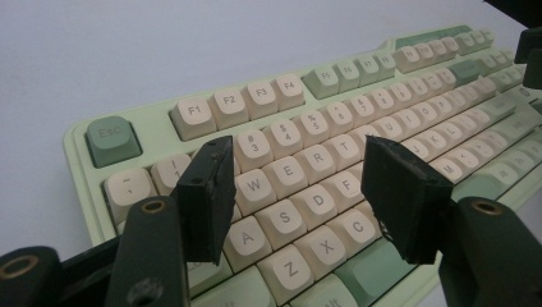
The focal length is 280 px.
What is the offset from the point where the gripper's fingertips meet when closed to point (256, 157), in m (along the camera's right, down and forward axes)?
(-0.017, 0.000, 0.019)

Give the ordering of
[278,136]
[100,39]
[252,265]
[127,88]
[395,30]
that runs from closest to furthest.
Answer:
[252,265] < [278,136] < [127,88] < [100,39] < [395,30]

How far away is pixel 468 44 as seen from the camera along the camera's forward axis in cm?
24.2

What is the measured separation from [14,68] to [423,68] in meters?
0.285

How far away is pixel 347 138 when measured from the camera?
15.2cm

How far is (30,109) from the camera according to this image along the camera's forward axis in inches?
6.27

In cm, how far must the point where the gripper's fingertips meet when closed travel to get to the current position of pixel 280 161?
2.3

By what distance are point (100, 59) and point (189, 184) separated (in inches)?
6.87

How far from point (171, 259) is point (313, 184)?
0.308 feet

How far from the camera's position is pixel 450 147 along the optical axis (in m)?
0.175

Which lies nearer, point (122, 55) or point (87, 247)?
point (87, 247)

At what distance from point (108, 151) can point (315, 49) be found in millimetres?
204

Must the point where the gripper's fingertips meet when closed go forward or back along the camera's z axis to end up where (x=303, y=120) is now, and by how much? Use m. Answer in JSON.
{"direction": "forward", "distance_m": 0.036}

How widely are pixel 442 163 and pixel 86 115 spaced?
0.212 metres

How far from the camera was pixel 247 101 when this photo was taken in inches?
5.86

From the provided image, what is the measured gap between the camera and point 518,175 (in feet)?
0.560

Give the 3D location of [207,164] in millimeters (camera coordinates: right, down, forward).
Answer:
(-18, 3, 81)

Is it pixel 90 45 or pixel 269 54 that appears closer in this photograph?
pixel 90 45

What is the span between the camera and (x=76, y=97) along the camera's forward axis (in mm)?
170

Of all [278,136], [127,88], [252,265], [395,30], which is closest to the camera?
[252,265]

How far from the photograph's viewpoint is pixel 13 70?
0.563 ft

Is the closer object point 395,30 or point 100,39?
point 100,39

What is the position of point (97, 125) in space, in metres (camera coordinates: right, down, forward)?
(-0.073, -0.012, 0.115)

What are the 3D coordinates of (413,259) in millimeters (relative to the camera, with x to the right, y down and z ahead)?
(37, 27, 71)

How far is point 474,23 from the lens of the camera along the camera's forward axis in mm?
378

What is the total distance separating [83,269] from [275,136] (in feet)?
0.312

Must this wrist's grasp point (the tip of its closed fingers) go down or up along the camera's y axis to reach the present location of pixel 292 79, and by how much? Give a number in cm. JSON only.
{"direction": "up", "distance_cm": 4.5}
